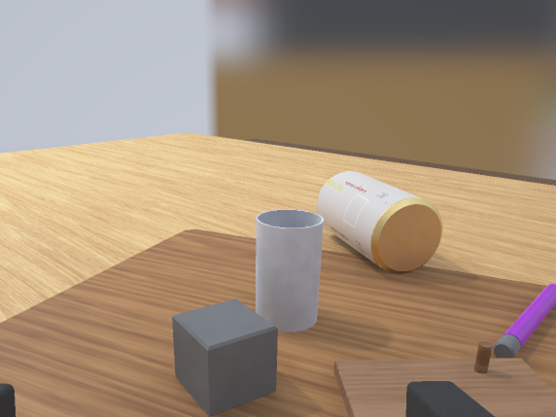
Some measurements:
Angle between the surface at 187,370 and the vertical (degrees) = 0
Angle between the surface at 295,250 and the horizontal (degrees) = 90
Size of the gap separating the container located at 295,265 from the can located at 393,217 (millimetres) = 80
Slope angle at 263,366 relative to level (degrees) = 90
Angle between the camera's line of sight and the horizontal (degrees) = 15
